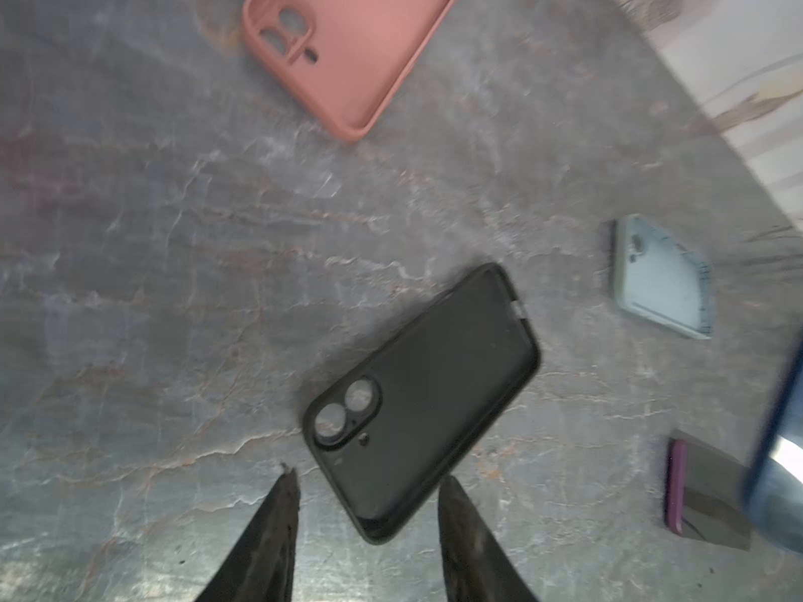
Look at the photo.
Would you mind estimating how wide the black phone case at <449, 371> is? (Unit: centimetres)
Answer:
7.6cm or so.
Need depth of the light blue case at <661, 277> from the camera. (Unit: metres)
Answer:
Looks like 0.303m.
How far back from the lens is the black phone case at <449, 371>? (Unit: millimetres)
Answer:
Somewhere near 194mm.
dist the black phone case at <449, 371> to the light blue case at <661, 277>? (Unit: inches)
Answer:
9.8in or so.
